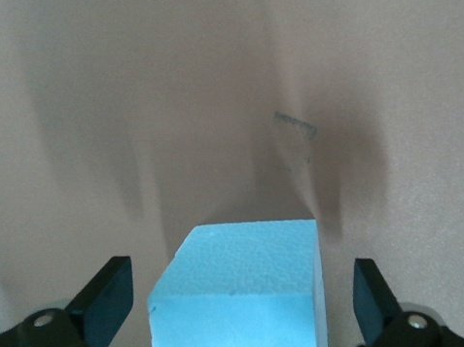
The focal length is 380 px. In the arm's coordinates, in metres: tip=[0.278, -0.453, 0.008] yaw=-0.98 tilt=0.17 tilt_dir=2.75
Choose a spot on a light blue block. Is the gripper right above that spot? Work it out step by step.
Light blue block: at (236, 300)
Going straight down, the gripper lands at: (242, 279)
Error right in the image ≈ 0.007 m
Error up in the image ≈ 0.017 m, after correcting for the viewing angle (in raw pixels, the point is below the landing spot)
Image right, in the arm's axes = (cos(yaw), sin(yaw)) = (cos(-0.98), sin(-0.98)) = (0.557, -0.830)
Image up, in the arm's axes = (-sin(yaw), cos(yaw)) = (0.830, 0.557)
Move = error right · image right + error up · image up = 0.007 · (0.557, -0.830) + 0.017 · (0.830, 0.557) = (0.018, 0.004) m
Target = tip + move = (0.278, -0.453) + (0.018, 0.004) = (0.296, -0.449) m
Length of the move = √(0.018² + 0.004²) = 0.018 m
Lined up (within 0.02 m)? 0.018 < 0.02, so yes
